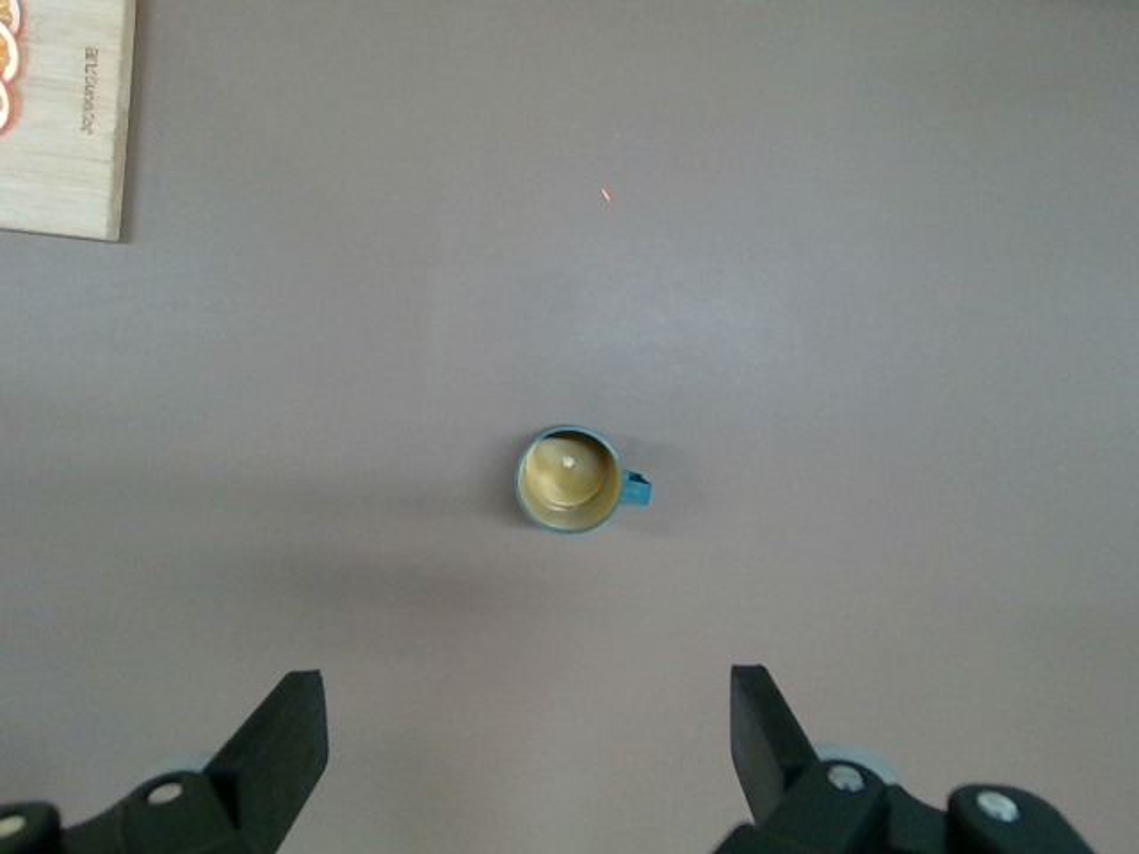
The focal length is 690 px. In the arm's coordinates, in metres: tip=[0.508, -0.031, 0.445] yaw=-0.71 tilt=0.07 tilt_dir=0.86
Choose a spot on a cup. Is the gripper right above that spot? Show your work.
Cup: at (570, 481)
Where the gripper would land: (557, 473)
Error right in the picture: about 0.012 m
Error up in the picture: about -0.007 m
Picture right, in the arm's axes = (cos(yaw), sin(yaw)) = (cos(-0.71), sin(-0.71)) = (0.758, -0.652)
Picture up, in the arm's axes = (-sin(yaw), cos(yaw)) = (0.652, 0.758)
Move = error right * picture right + error up * picture up = 0.012 * (0.758, -0.652) + (-0.007) * (0.652, 0.758) = (0.005, -0.013) m
Goal = tip + move = (0.508, -0.031) + (0.005, -0.013) = (0.513, -0.044) m
Length of the move = sqrt(0.005^2 + (-0.013)^2) = 0.014 m
Lined up (within 0.02 m)? 0.014 < 0.02, so yes
